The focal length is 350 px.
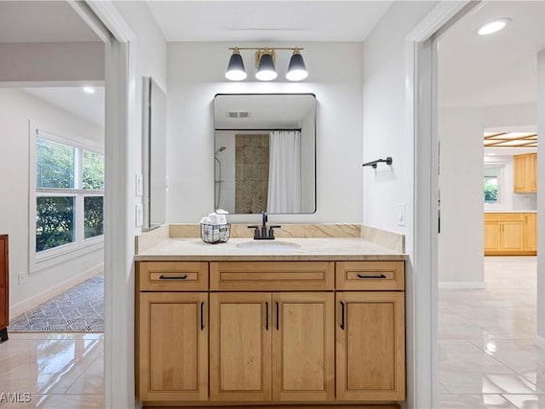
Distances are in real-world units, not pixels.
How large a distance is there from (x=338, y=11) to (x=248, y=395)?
2.27m

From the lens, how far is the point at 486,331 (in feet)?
9.85

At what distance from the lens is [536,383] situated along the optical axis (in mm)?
2181

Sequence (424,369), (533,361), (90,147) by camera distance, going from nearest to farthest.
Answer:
(424,369), (533,361), (90,147)

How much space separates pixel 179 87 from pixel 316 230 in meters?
1.44

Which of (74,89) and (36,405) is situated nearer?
(36,405)

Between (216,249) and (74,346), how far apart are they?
1.64 meters

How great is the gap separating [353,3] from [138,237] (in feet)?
5.96

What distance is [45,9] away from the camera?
2.14 metres

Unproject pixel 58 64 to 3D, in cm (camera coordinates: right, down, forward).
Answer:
(-164, -107, 265)

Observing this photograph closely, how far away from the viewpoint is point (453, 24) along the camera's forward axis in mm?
1599

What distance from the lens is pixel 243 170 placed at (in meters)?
2.55

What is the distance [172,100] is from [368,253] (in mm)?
1727

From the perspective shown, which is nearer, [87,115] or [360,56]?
[360,56]

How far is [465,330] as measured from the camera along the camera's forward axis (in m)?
3.02

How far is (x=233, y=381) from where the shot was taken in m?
1.82

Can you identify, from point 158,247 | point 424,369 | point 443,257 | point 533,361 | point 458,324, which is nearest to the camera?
point 424,369

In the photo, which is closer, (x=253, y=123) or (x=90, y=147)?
(x=253, y=123)

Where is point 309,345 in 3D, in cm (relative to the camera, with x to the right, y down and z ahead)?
(20, 75, 183)

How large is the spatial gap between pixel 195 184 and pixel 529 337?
9.83ft

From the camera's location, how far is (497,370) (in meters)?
2.34

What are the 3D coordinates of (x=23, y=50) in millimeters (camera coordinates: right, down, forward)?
(-1924, -1191, 2660)

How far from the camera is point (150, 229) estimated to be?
2060 mm
